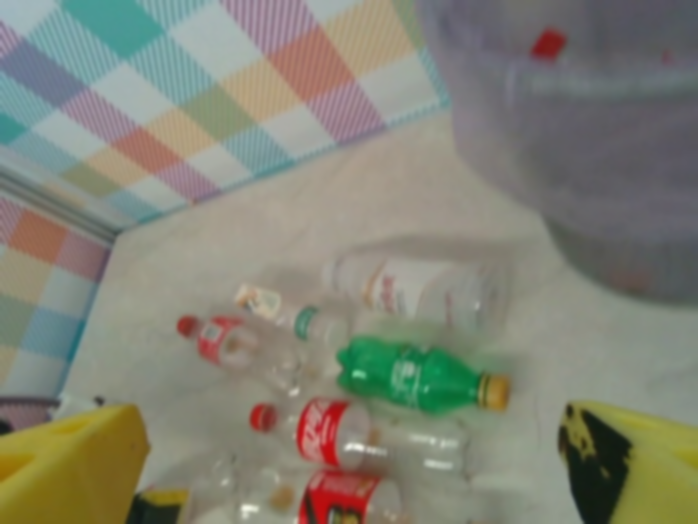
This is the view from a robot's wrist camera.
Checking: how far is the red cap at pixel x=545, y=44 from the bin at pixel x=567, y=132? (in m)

0.200 m

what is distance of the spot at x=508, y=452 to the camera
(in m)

0.363 m

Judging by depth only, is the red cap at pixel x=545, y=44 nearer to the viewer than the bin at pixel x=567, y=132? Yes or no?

no

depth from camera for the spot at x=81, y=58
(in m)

0.575 m

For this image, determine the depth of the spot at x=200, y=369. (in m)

0.611 m

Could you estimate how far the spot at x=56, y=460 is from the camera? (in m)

0.067 m

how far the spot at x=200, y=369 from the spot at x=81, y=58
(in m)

0.456 m

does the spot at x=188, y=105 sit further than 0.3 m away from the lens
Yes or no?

yes

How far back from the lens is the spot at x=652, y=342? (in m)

0.343 m

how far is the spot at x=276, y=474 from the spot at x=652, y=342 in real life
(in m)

0.388 m

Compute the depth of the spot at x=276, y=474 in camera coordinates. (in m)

0.472 m

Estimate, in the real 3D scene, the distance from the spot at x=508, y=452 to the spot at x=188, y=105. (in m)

0.611 m

